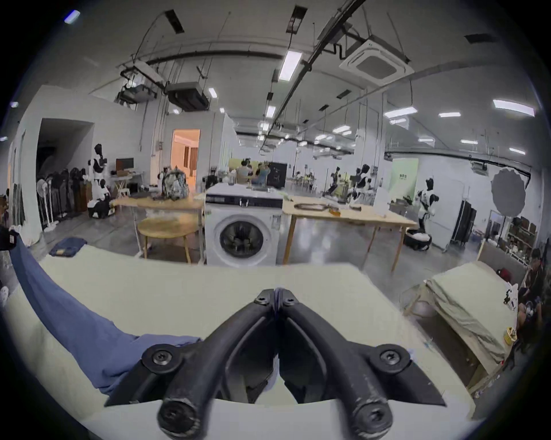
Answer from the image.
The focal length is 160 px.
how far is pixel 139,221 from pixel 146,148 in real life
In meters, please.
Approximately 3.533 meters
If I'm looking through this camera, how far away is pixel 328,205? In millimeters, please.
Approximately 1553 millimeters
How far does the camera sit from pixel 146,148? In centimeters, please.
Approximately 407.8 centimeters
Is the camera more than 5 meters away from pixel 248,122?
Yes
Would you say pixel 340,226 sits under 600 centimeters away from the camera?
Yes
